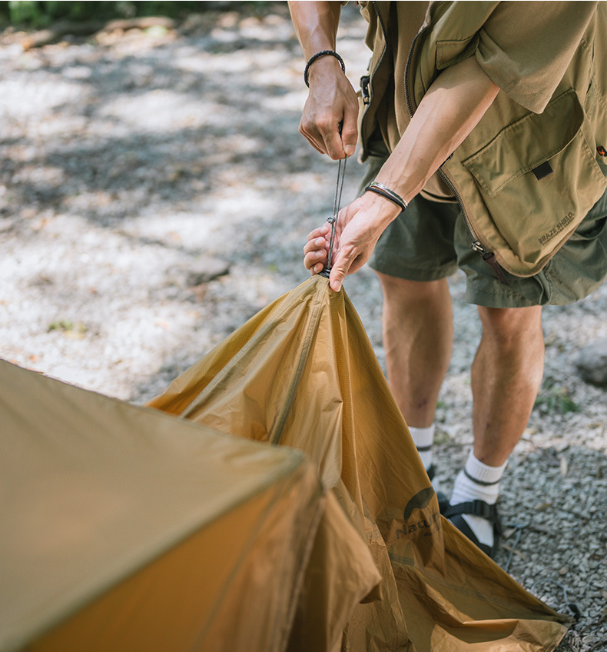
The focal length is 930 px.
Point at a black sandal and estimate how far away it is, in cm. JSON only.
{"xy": [475, 511], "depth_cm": 162.0}
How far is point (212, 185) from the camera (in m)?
2.873
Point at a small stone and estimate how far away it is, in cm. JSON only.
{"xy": [206, 271], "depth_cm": 244.3}
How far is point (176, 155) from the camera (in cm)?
303.6
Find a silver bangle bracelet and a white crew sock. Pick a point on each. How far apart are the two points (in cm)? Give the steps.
Silver bangle bracelet: at (387, 194), depth ≈ 128.8 cm
White crew sock: at (478, 493), depth ≈ 163.1 cm
Offset across the image ≈ 51.0 cm
Depth offset = 163.1 - 128.8 = 34.3 cm
Distance = √(offset across the image² + depth offset²) = √(51.0² + 34.3²) = 61.5 cm
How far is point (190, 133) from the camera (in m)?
3.182
